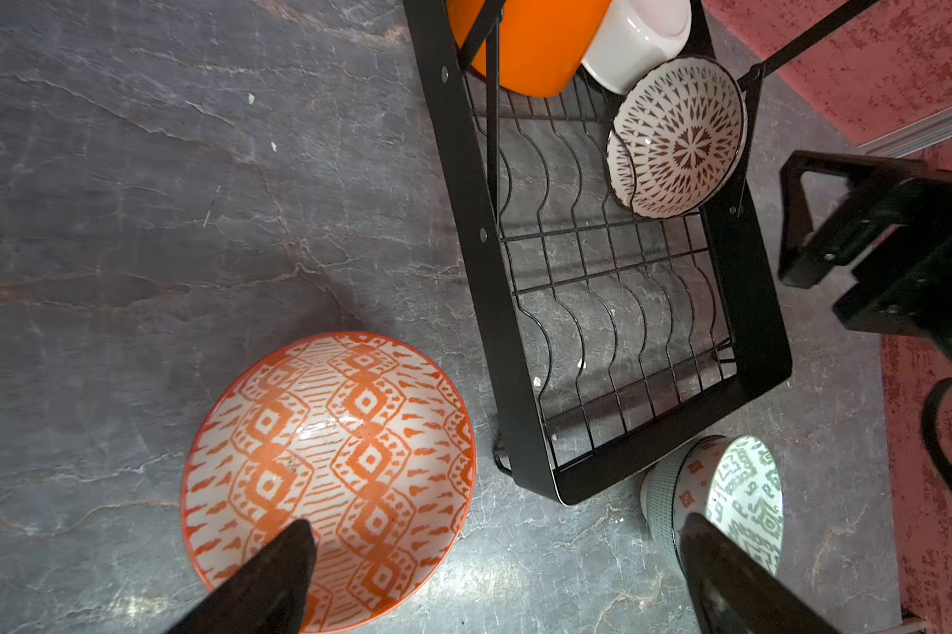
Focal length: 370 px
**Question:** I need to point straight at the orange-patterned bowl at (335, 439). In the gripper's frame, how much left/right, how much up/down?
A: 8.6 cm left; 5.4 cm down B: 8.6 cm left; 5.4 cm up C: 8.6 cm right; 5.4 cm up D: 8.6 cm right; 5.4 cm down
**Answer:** A

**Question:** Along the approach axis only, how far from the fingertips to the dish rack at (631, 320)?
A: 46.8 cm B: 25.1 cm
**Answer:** B

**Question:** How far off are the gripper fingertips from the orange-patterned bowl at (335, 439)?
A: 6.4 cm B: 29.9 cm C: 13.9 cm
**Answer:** C

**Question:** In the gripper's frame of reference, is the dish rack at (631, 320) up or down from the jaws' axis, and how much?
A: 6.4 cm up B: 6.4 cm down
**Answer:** B

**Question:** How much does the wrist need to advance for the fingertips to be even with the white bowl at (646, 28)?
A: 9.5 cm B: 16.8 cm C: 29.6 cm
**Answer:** C

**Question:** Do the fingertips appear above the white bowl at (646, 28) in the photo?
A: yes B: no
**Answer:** B

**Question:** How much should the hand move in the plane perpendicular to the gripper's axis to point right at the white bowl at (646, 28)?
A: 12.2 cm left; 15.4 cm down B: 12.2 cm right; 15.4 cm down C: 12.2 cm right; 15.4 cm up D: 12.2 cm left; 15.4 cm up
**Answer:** C

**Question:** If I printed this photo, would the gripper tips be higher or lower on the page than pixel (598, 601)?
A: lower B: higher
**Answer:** B

